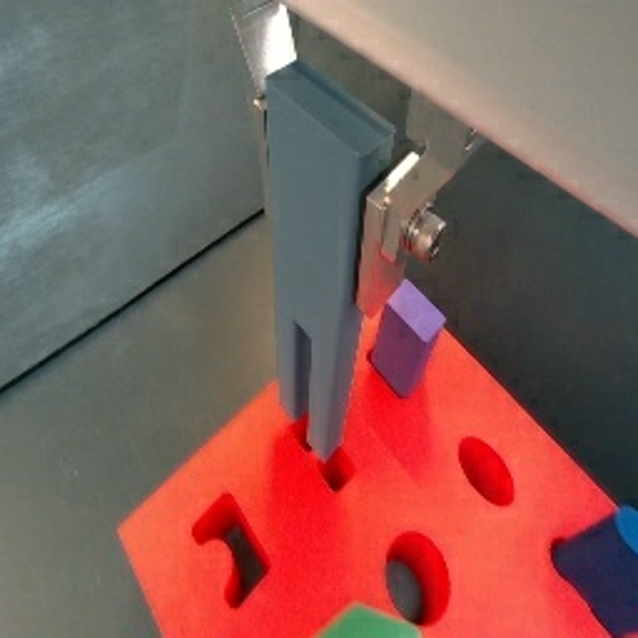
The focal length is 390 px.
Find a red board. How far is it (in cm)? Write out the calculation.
Pixel: (452, 482)
Edge pixels: (170, 479), (589, 479)
Size in pixels = 589 - 170 = 419 px
True size ≈ 25.6 cm
Distance from the camera = focal length * true size / size in pixels = 390 * 25.6 / 419 = 23.8 cm
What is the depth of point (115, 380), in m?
0.308
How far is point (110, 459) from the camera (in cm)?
27.9
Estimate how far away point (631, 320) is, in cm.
24.8
